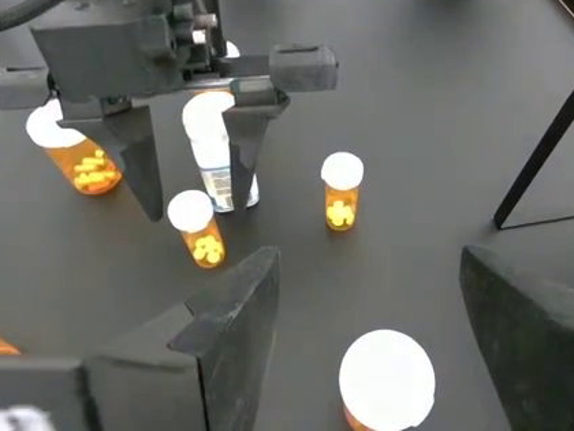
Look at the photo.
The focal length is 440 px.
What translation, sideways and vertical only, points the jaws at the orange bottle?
17 mm right and 101 mm down.

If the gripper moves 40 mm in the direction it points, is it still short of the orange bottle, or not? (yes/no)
Yes.

